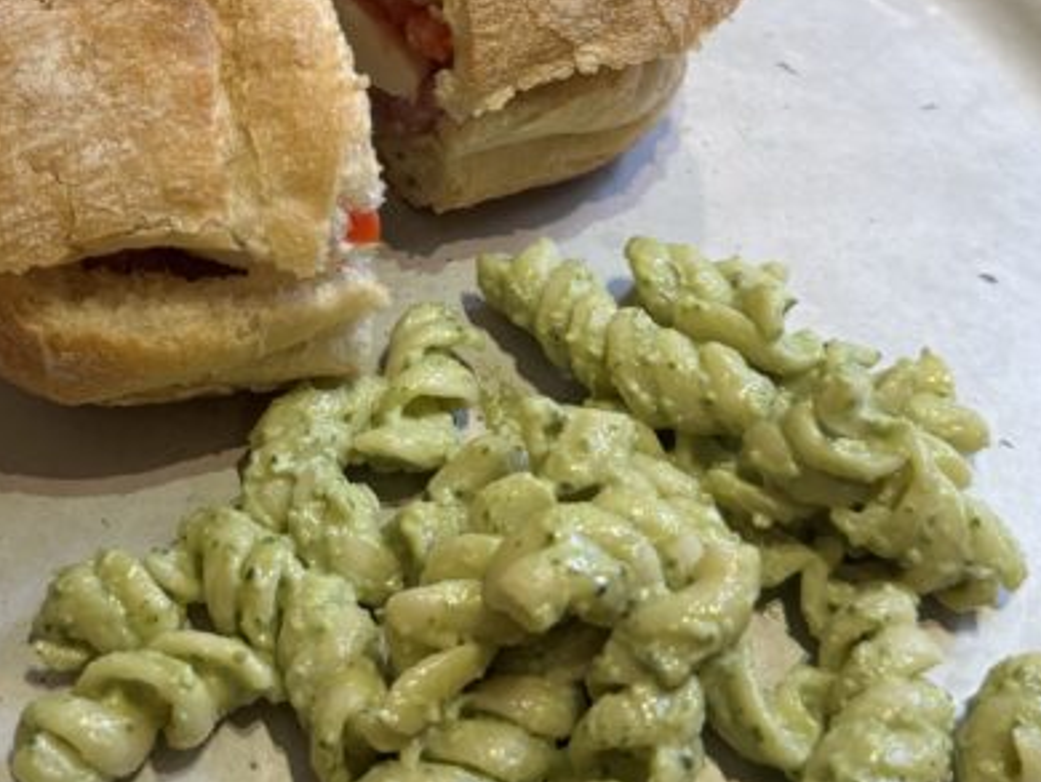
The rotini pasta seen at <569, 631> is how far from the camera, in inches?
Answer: The rotini pasta seen at <569, 631> sits about 14.7 in away.
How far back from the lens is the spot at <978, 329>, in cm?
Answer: Roughly 43.2 cm.
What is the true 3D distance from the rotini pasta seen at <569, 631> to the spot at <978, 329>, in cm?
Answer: That's roughly 9.6 cm.
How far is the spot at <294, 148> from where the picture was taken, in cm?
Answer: Roughly 41.0 cm.
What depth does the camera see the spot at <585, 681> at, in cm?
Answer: It's 37.2 cm away.
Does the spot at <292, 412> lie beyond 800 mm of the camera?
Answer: No.
